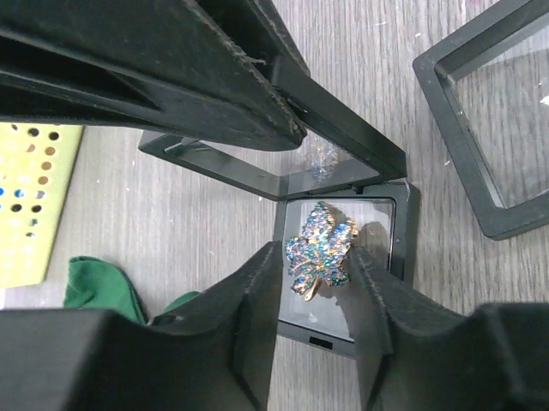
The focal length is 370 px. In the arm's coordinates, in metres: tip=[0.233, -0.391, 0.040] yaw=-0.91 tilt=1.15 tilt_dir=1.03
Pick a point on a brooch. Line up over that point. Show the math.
Brooch: at (321, 248)
Spot straight below the gripper: (315, 251)
Offset right in the picture: about 0.002 m
Offset up in the picture: about 0.001 m
Picture right, in the arm's axes = (cos(yaw), sin(yaw)) = (cos(-0.91), sin(-0.91)) = (0.614, -0.790)
Picture up, in the arm's axes = (-sin(yaw), cos(yaw)) = (0.790, 0.614)
Move = offset right * picture right + offset up * picture up = 0.002 * (0.614, -0.790) + 0.001 * (0.790, 0.614) = (0.002, -0.001) m
Goal = tip + move = (0.233, -0.391) + (0.002, -0.001) = (0.235, -0.392) m
Length of the move = sqrt(0.002^2 + (-0.001)^2) = 0.002 m
Lined up before moving (within 0.02 m)? 0.002 < 0.02, so yes
